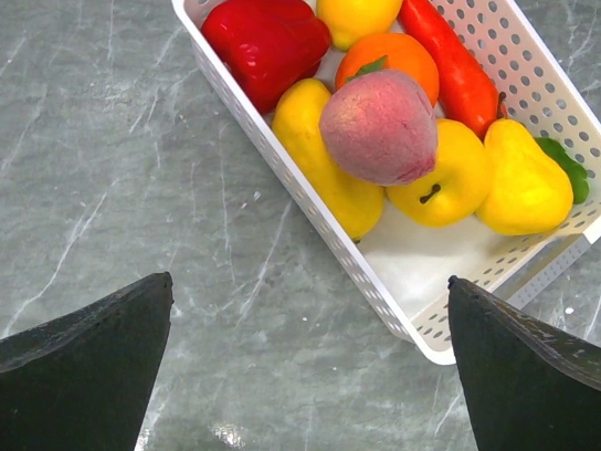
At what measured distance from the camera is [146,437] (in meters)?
0.341

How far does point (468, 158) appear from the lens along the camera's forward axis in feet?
1.053

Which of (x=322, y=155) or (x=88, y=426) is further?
(x=322, y=155)

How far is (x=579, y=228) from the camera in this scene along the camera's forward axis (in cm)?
32.9

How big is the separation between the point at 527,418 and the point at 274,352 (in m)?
0.286

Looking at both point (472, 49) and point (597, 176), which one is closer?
point (597, 176)

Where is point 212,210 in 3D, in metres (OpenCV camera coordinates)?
(-0.066, -0.011, 0.367)

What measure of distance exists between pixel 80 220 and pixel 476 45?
1.099ft

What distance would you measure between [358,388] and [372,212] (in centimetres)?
13.7

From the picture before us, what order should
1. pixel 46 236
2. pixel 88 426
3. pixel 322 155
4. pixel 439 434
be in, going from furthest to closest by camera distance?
1. pixel 439 434
2. pixel 46 236
3. pixel 322 155
4. pixel 88 426

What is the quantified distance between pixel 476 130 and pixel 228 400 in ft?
0.913

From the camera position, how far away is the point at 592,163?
13.79 inches

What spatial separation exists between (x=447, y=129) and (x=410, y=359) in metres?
0.181

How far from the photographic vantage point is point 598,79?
43.5cm

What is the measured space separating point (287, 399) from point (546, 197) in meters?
0.239

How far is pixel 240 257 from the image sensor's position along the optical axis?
366mm

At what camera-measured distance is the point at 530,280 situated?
30.8 centimetres

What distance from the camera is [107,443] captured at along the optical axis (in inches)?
4.28

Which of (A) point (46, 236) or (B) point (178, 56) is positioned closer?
(A) point (46, 236)

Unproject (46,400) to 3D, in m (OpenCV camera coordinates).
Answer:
(-0.045, 0.031, 0.086)

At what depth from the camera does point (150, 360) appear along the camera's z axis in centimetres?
13.6

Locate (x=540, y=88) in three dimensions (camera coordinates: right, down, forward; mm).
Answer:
(183, -104, 352)

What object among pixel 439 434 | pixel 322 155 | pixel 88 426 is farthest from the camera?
pixel 439 434
